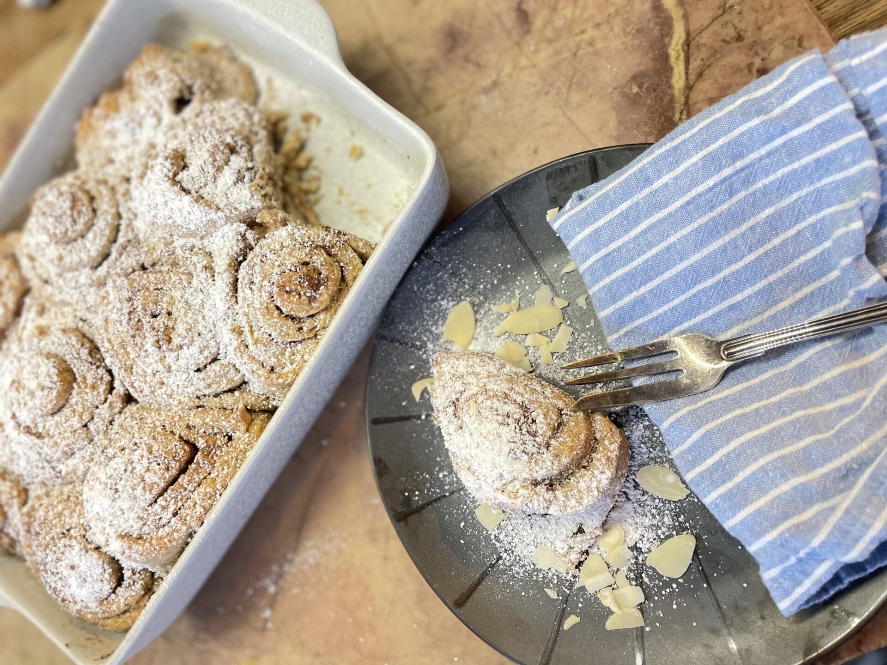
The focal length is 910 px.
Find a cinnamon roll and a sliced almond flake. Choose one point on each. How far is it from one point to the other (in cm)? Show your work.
Cinnamon roll: pixel (525, 440), depth: about 29.4 cm
Sliced almond flake: pixel (531, 320), depth: about 32.3 cm
Offset in the image plane: about 3.9 cm
Depth offset = 32.3 - 29.4 = 2.9 cm
Total distance = sqrt(offset in the image plane^2 + depth offset^2) = sqrt(3.9^2 + 2.9^2) = 4.9 cm
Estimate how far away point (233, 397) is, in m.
0.32
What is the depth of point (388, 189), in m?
0.35
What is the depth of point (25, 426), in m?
0.33
